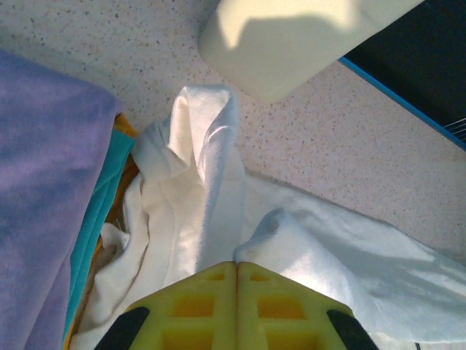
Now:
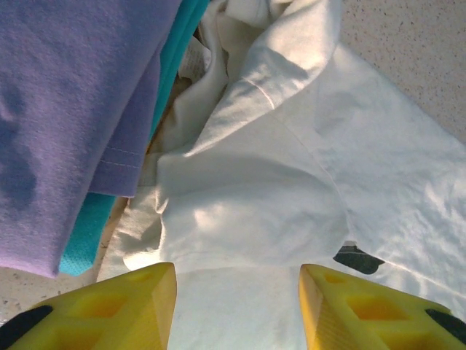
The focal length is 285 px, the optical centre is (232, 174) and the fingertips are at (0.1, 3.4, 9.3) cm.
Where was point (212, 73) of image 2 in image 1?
[132, 248]
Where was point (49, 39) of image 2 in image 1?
out of view
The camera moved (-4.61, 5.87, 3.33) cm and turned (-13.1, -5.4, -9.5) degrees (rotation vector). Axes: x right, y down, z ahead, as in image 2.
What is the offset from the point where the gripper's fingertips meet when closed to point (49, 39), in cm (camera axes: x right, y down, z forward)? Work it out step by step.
In image 1: out of view, so can't triangulate
Depth by eye ~ 9.7 cm
Right of the camera ~ -6.4 cm
Down from the camera ~ -4.7 cm
Offset = (right, down, depth) - fingertips = (-6.4, -4.7, 9.7) - (0.1, 3.4, 9.3) = (-6.5, -8.1, 0.4) cm
If I closed now, would that point be between the fingertips? no
